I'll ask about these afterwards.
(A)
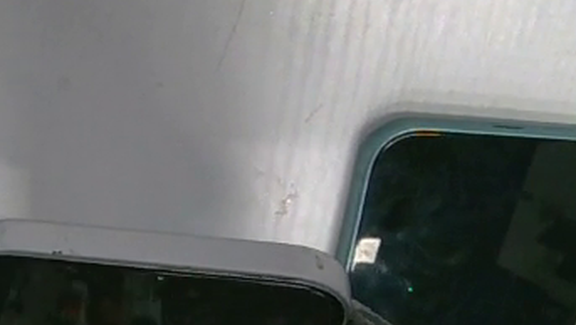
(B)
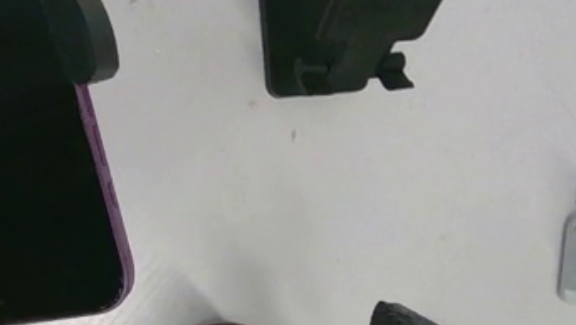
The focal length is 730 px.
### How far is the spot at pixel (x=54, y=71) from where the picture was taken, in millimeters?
Approximately 193 mm.

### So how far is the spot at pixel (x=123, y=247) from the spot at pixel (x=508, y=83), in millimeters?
Approximately 414 mm.

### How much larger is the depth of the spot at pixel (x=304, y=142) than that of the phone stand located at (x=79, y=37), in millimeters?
Approximately 303 mm.

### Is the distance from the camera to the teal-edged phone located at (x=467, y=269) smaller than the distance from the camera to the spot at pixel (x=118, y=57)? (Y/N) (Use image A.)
N.

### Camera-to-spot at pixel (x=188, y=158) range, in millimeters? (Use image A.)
Approximately 188 mm.

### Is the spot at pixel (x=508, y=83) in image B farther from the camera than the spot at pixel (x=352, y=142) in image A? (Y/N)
Y.

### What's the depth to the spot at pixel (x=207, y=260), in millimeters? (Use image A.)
Approximately 124 mm.

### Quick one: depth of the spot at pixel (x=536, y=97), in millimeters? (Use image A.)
Approximately 200 mm.

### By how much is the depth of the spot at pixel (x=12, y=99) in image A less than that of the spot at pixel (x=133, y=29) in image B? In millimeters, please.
271 mm.

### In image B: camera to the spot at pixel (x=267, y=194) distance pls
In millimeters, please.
Approximately 480 mm.

